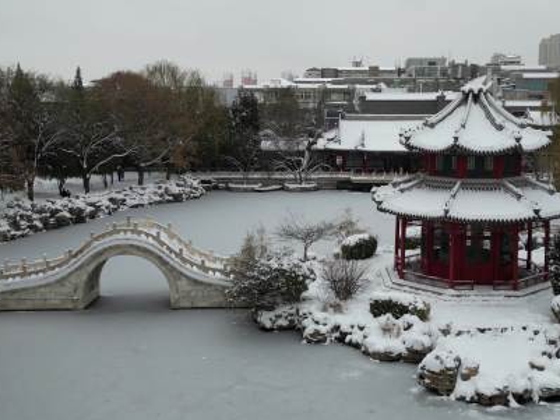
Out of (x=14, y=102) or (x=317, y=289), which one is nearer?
(x=317, y=289)

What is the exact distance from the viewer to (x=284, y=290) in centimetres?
2074

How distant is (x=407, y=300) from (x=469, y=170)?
5510 mm

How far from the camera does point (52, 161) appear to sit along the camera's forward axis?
1782 inches

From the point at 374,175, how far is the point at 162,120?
17336 mm

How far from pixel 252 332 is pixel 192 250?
15.0 ft

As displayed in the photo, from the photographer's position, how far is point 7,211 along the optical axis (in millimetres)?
36333

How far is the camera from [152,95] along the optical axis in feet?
169

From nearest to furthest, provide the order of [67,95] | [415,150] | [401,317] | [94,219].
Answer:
[401,317] → [415,150] → [94,219] → [67,95]

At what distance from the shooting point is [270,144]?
201ft

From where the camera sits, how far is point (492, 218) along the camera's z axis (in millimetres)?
19703

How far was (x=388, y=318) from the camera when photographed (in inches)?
749

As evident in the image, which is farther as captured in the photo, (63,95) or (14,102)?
(63,95)

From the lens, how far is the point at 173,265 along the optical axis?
22656mm

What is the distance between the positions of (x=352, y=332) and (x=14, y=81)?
34470 mm

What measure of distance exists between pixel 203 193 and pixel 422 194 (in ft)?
106

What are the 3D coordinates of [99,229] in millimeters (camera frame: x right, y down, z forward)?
(-9664, 1039, 36342)

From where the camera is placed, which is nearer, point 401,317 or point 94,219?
point 401,317

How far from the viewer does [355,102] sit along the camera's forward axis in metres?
67.3

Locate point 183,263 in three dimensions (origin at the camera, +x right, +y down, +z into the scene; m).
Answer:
(-3.27, 1.81, 22.85)

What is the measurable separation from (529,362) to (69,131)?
3560 cm

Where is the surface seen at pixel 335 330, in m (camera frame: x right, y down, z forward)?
(1.70, 3.63, 19.86)

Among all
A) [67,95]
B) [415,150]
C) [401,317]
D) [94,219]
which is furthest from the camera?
[67,95]
